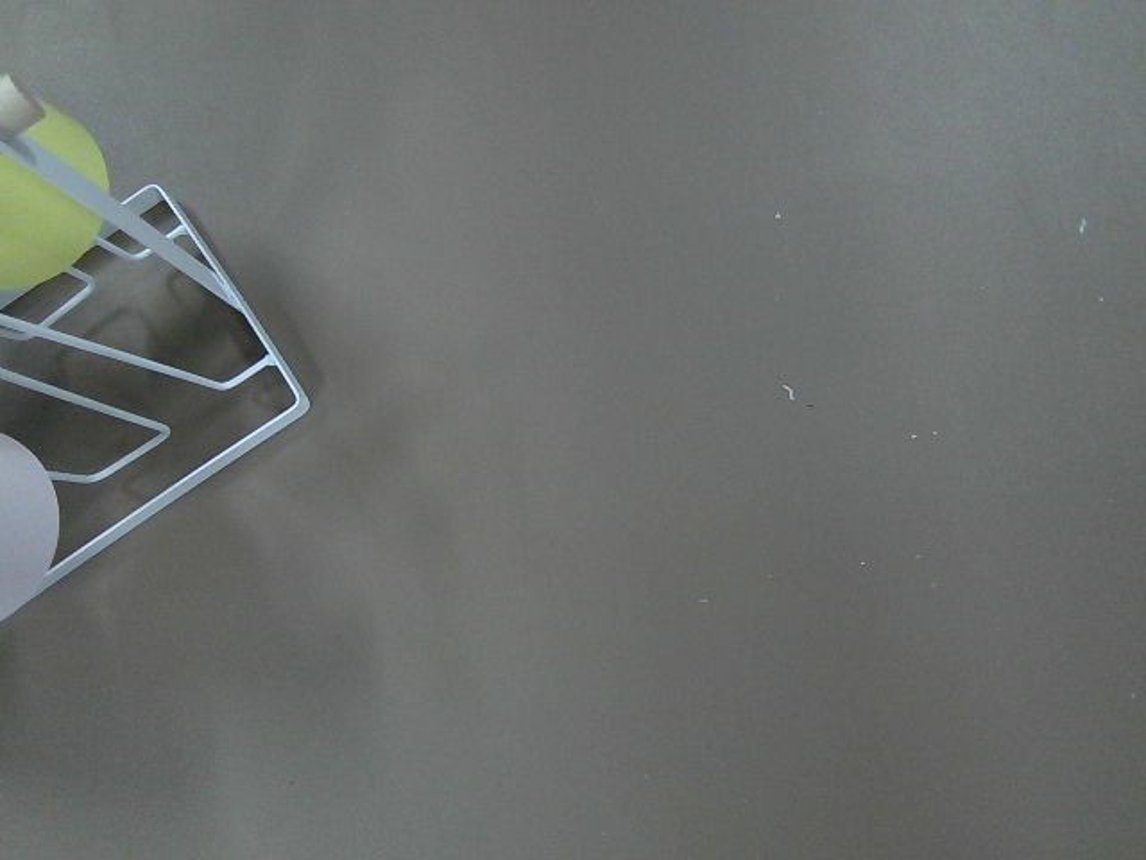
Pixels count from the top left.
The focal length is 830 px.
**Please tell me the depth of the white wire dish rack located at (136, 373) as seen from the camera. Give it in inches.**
around 15.6 inches

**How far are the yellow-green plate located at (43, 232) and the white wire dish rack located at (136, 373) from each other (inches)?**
around 4.1 inches

